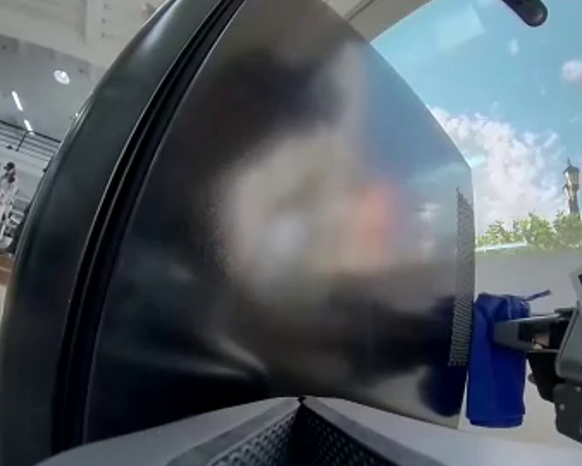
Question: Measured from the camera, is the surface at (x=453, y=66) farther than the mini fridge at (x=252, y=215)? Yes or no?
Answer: yes

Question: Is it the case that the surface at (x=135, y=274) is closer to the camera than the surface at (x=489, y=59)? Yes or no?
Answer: yes

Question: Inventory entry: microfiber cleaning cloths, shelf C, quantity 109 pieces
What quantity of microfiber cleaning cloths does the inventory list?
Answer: The inventory lists 109 pieces.

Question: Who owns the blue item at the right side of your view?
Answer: I can't tell from the photo who owns the blue item.

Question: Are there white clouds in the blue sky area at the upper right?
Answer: Yes, white clouds can be seen there.

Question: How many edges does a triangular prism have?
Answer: Nine edges

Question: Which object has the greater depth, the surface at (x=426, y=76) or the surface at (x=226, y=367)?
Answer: I think the surface at (x=426, y=76).

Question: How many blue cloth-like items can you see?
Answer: Just one

